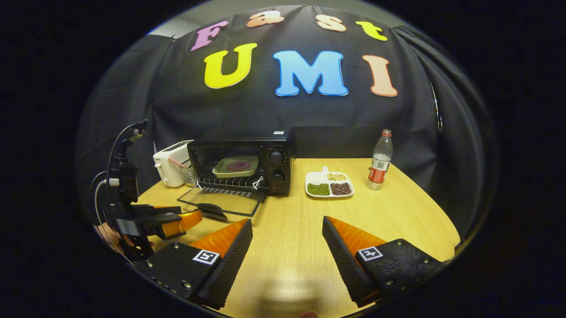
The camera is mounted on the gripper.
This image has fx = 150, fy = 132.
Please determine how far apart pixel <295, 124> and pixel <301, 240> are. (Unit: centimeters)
50.6 centimeters.
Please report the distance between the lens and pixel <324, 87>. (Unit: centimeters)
51.0 centimeters.
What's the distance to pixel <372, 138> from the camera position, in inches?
22.4 inches.
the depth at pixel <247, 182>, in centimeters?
38.9 centimeters.
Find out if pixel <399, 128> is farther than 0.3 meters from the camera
Yes.
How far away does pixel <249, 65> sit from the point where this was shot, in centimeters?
50.2 centimeters.
